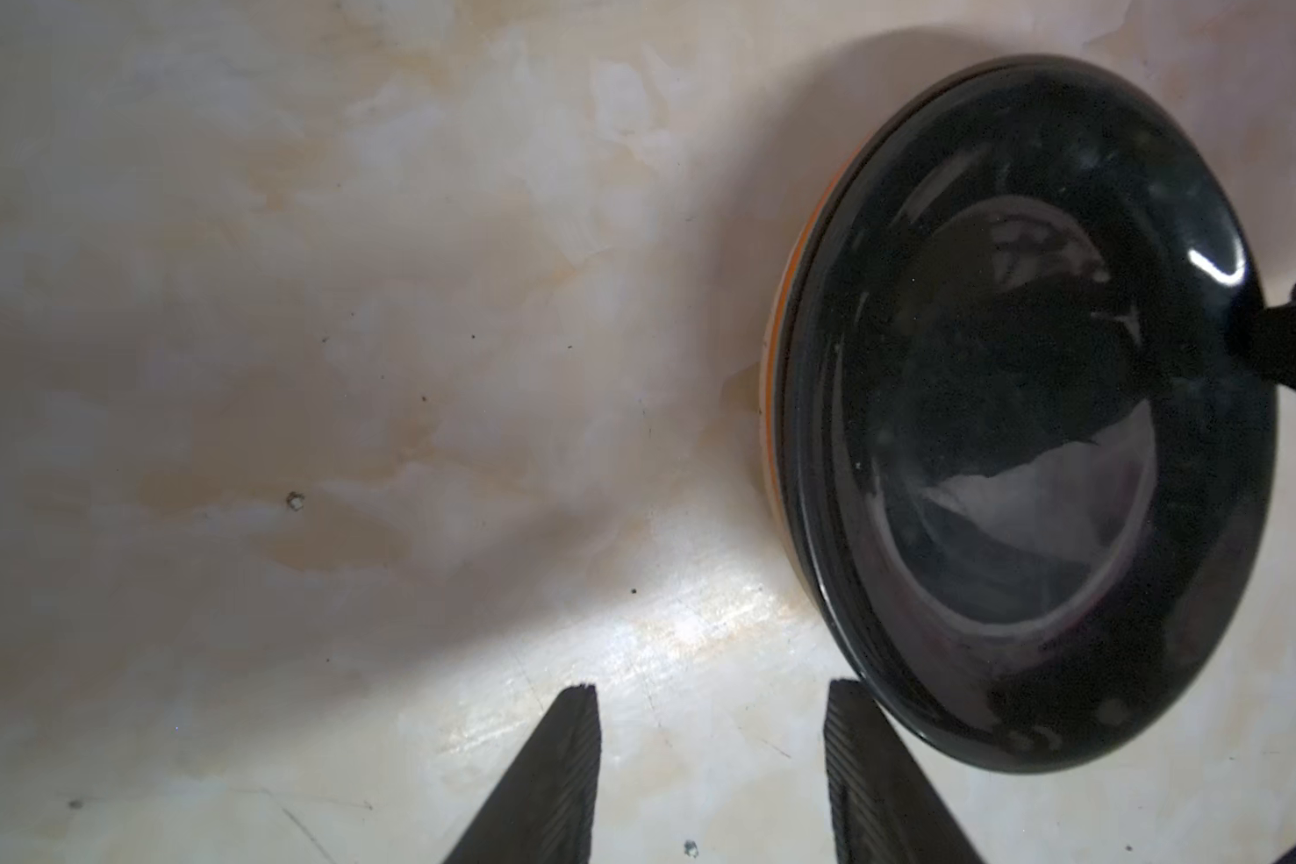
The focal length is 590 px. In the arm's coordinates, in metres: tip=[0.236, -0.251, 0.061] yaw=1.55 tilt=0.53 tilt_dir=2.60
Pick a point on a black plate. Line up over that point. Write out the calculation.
Black plate: pixel (1027, 424)
Going straight down, the gripper lands at: (637, 606)
Error right in the image ≈ 0.104 m
Error up in the image ≈ 0.041 m
Image right, in the arm's axes = (cos(yaw), sin(yaw)) = (cos(1.55), sin(1.55)) = (0.021, 1.000)
Image up, in the arm's axes = (-sin(yaw), cos(yaw)) = (-1.000, 0.021)
Move = error right * image right + error up * image up = 0.104 * (0.021, 1.000) + 0.041 * (-1.000, 0.021) = (-0.039, 0.105) m
Target = tip + move = (0.236, -0.251) + (-0.039, 0.105) = (0.197, -0.146) m
Length of the move = sqrt((-0.039)^2 + 0.105^2) = 0.112 m
Lined up to begin with (within 0.02 m)? 0.112 >= 0.02, so no
